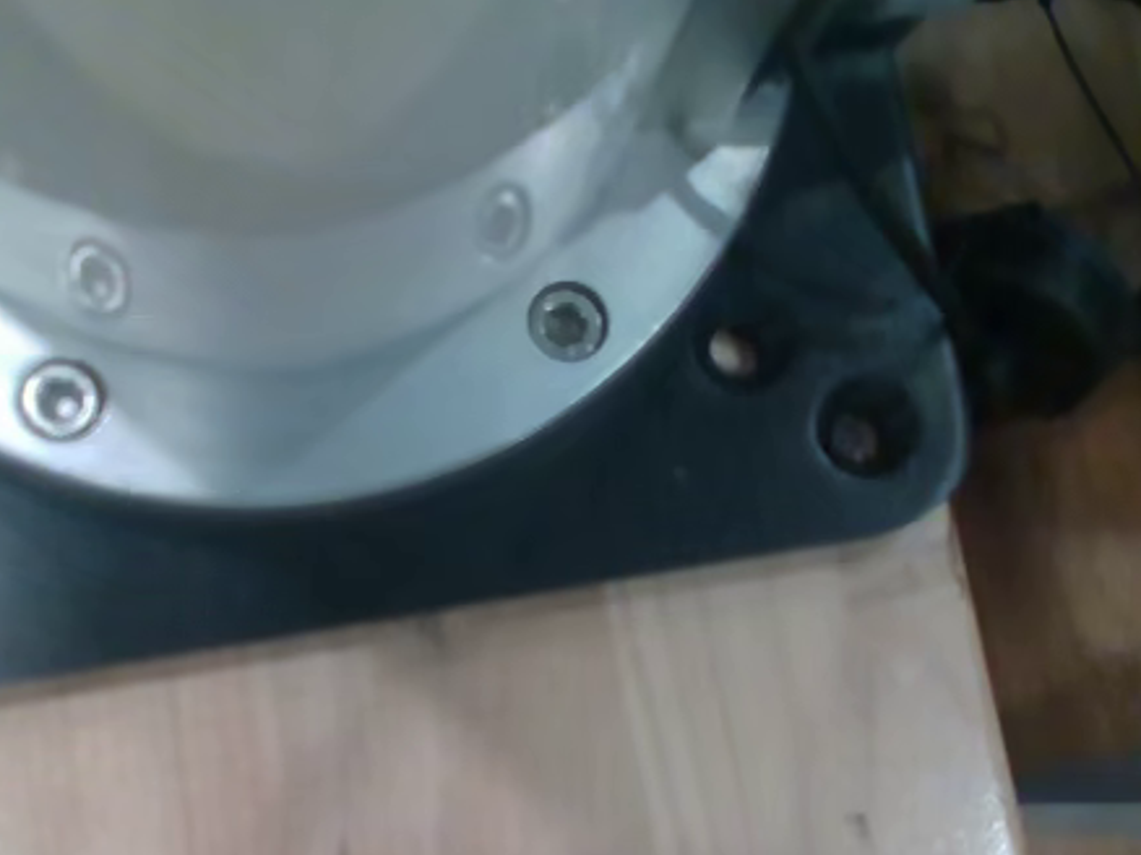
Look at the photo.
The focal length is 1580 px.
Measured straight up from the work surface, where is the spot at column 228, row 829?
0.0cm

